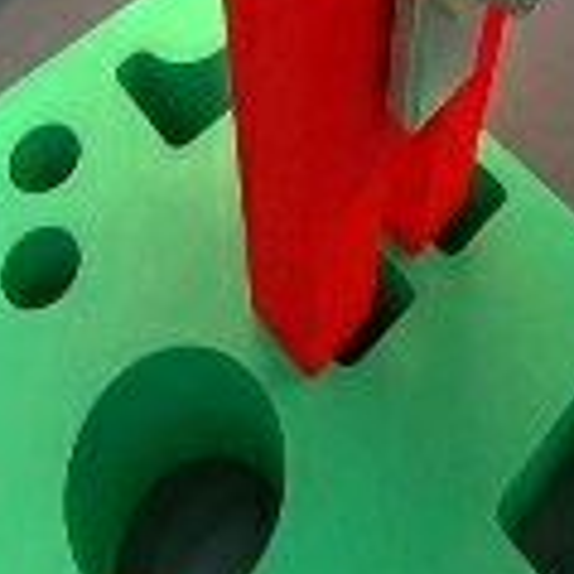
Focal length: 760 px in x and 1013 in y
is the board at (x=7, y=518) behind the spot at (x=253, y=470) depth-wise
no
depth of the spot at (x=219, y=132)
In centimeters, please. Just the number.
23.3
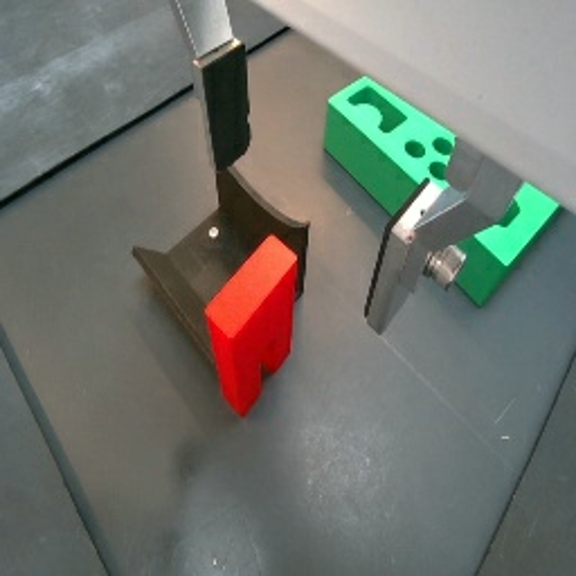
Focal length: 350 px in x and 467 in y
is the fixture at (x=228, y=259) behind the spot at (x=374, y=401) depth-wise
yes
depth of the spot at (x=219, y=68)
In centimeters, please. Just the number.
14.5
